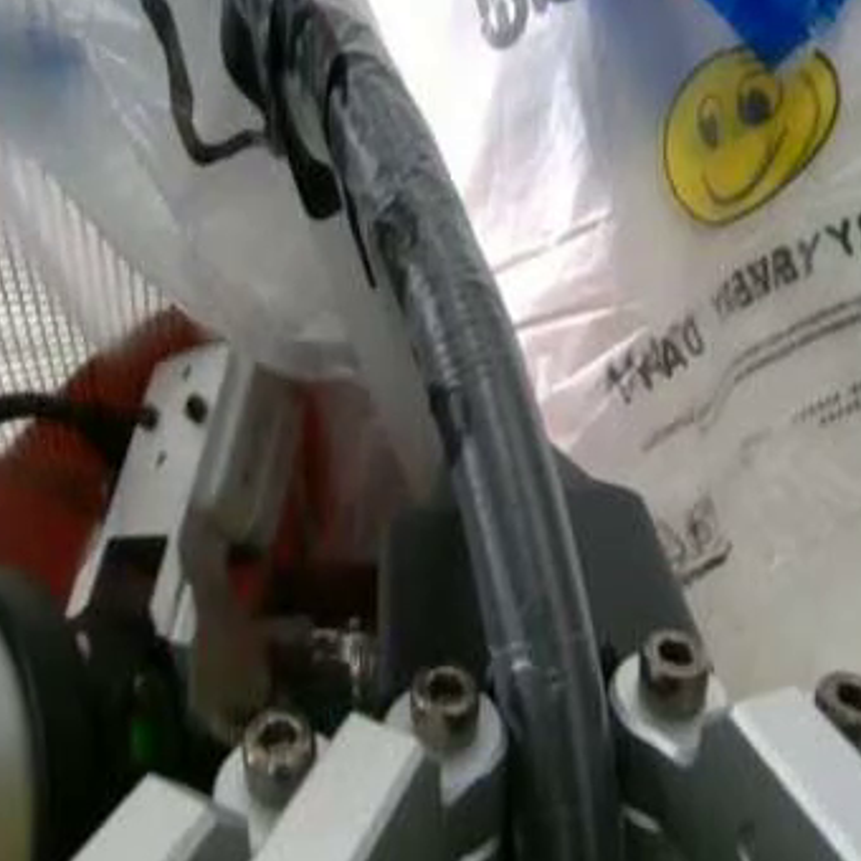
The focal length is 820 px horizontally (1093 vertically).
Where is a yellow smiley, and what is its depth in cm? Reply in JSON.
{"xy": [745, 127], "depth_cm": 39.4}
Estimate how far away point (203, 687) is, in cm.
19.4
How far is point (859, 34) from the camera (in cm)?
37.4
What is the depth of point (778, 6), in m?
0.348
